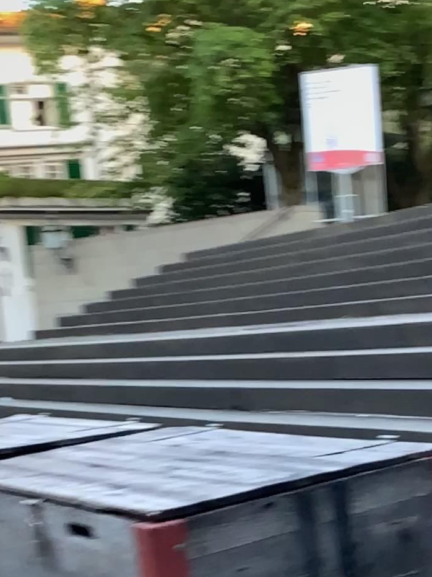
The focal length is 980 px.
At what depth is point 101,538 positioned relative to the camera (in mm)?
2040

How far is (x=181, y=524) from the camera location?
6.03ft

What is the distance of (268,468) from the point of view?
2.14m

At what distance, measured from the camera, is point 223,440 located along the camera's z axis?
2657 mm

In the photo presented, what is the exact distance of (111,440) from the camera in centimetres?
290
